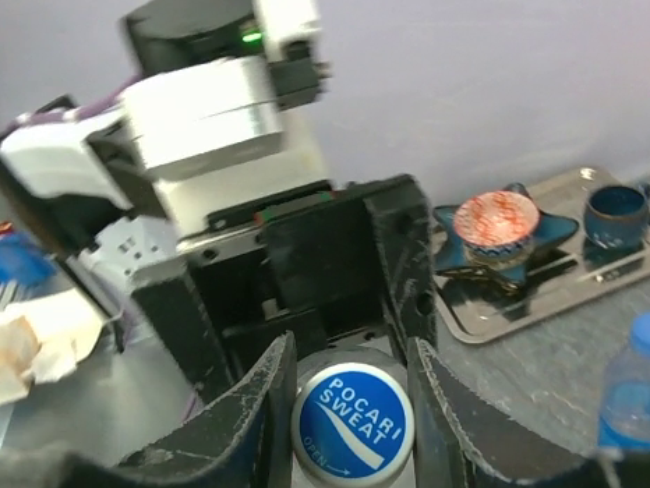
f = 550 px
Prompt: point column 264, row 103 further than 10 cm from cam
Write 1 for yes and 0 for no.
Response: 1

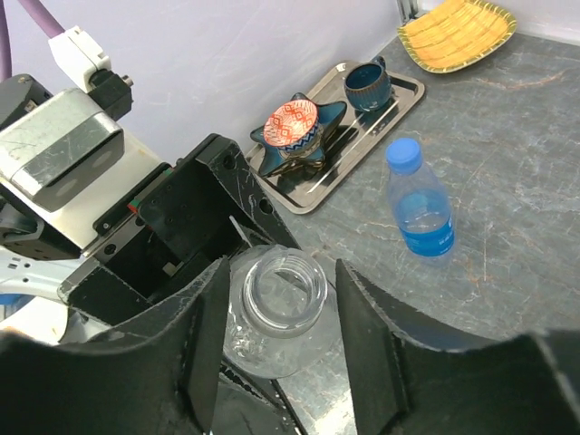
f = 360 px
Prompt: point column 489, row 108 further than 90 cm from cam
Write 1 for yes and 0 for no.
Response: 0

